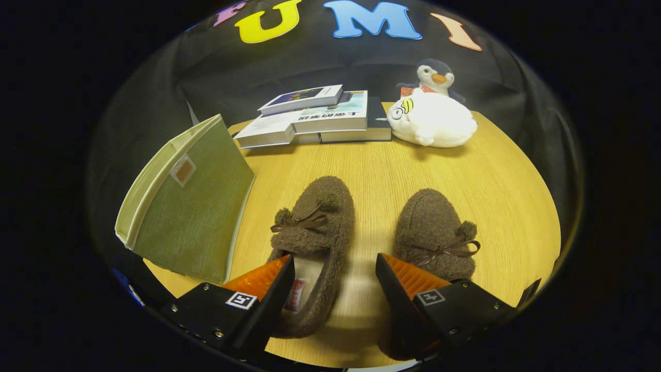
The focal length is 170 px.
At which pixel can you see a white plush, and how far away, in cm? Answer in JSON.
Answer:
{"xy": [434, 121], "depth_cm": 24.8}

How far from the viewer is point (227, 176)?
0.247 metres

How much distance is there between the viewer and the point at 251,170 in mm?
324

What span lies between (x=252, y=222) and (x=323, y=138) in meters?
0.247

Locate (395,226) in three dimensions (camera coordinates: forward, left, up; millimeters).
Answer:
(219, -83, -53)

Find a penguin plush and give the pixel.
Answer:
[436,76]

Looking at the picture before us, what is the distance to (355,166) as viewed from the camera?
30.6 cm

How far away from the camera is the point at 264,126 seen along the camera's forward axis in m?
0.357

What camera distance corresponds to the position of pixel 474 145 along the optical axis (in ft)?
0.942

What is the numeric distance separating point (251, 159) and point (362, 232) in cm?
33.2

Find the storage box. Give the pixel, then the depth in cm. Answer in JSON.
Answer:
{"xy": [191, 206], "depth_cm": 16.1}

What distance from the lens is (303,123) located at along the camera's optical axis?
329 mm

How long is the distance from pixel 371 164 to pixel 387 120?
13.7cm

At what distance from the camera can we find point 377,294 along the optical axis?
163mm

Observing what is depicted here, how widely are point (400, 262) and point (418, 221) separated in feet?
0.174

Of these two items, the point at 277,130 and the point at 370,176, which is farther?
the point at 277,130

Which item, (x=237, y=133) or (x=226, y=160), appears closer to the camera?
(x=226, y=160)

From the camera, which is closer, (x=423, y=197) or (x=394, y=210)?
(x=423, y=197)

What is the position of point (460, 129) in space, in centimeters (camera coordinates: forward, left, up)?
(23.5, -23.8, 13.6)

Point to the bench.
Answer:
(505,196)

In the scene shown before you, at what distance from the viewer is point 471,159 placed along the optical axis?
26.3 centimetres
